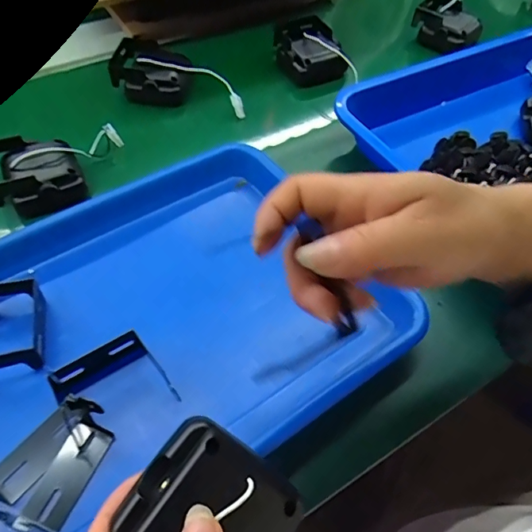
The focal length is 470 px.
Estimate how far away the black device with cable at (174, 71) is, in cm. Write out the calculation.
Opposite edges: (108, 71), (239, 95)
Actual size: about 15.1 cm
Size in the image = sqrt((239 - 108)^2 + (95 - 71)^2) = 133 px
Distance from the camera = focal length * actual size / size in the image = 470 * 15.1 / 133 = 53.4 cm
